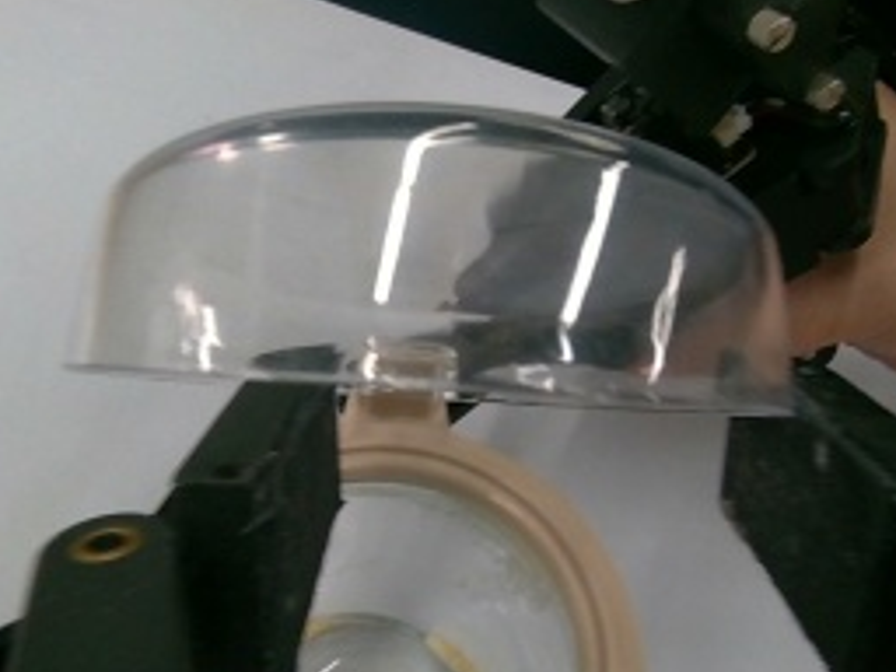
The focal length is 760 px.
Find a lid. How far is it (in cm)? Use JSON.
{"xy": [505, 243], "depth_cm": 6.6}
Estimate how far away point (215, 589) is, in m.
0.075
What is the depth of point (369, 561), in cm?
21.9
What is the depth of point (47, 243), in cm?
27.0
